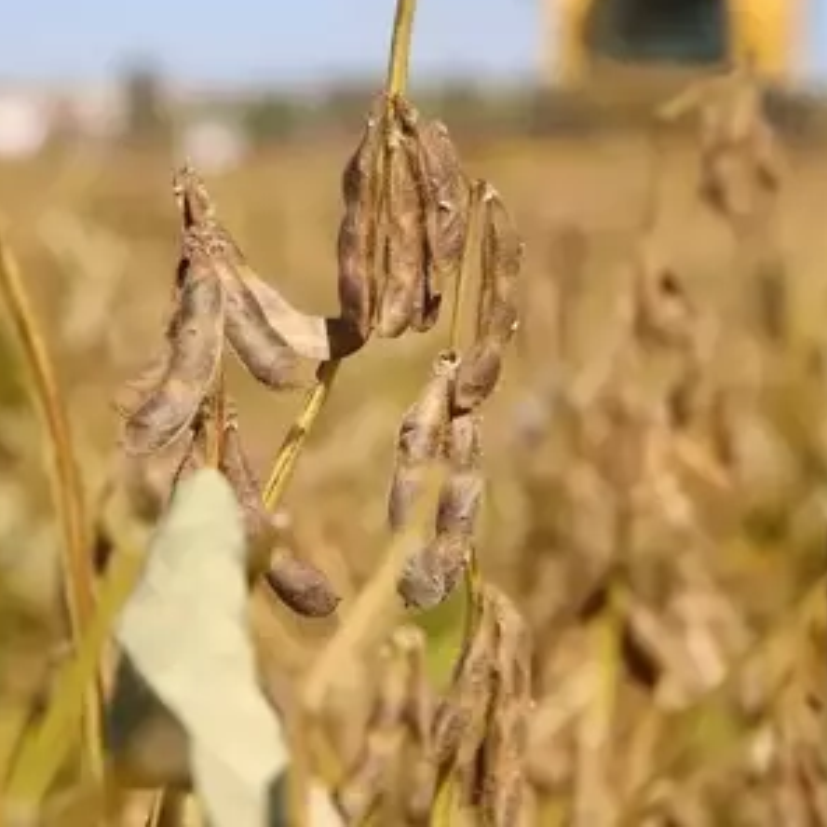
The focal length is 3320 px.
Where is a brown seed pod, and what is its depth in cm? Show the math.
Pixel: (361, 227)
Edge pixels: (353, 347), (378, 96)
Apparent span = sqrt((378 - 353)^2 + (347 - 96)^2) = 252 px
Actual span: about 4.4 cm
Depth = focal length * actual span / apparent span = 3320 * 4.4 / 252 = 58.0 cm
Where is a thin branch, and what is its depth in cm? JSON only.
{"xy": [6, 286], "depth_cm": 59.0}
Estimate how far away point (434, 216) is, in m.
0.581
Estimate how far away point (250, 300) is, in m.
0.572
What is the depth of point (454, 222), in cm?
58.2
